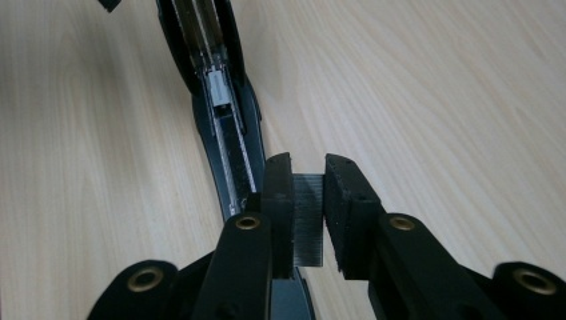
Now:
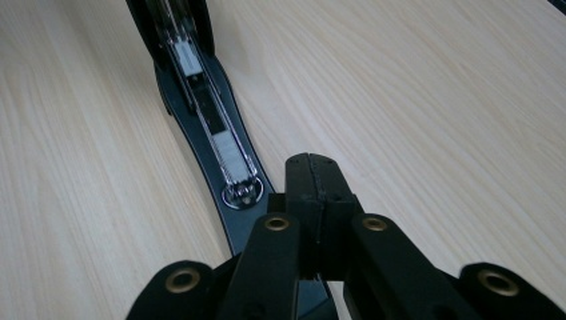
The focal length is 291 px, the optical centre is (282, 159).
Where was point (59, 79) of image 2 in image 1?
[111, 90]
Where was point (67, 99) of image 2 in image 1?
[115, 109]
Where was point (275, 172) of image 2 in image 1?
hidden
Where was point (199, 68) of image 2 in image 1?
[227, 99]
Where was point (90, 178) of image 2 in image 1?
[124, 185]
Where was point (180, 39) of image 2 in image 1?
[214, 67]
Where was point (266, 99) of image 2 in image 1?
[292, 127]
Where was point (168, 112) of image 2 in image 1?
[198, 133]
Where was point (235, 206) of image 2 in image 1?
hidden
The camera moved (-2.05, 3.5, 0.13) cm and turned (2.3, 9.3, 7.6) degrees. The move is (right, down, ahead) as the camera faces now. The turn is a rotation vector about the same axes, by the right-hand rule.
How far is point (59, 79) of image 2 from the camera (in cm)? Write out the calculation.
In image 1: (111, 90)
Lens distortion: small
Corrected for the turn = (111, 90) rotated by (-2.3, -9.3, -7.6) degrees = (34, 124)
Shift in y = 124 - 79 = 45 px
Pixels from centre = 124 - 159 = -35 px
Depth = (focal length * move down - pixels from centre * move ahead) / shift = (291 * 3.5 - (-35) * 0.13) / 45 = (1018.5 - (-4.55)) / 45 = 1023.05 / 45 = 22.7 cm
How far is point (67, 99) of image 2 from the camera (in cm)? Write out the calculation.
In image 1: (115, 109)
Lens distortion: small
Corrected for the turn = (115, 109) rotated by (-2.3, -9.3, -7.6) degrees = (41, 144)
Shift in y = 144 - 99 = 45 px
Pixels from centre = 144 - 159 = -15 px
Depth = (focal length * move down - pixels from centre * move ahead) / shift = (291 * 3.5 - (-15) * 0.13) / 45 = (1018.5 - (-1.95)) / 45 = 1020.45 / 45 = 22.7 cm
